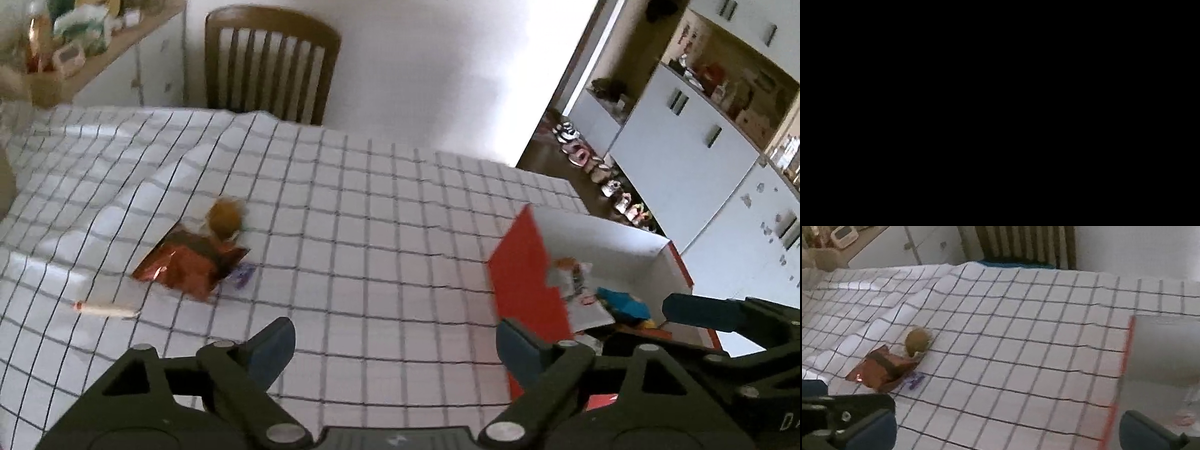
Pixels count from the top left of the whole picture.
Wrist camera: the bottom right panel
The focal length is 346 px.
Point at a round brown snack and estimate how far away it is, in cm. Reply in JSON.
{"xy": [917, 339], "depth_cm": 53.8}
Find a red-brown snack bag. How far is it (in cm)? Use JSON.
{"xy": [881, 371], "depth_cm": 47.0}
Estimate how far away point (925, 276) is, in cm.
72.8
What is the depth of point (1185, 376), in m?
0.380
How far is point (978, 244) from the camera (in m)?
1.424
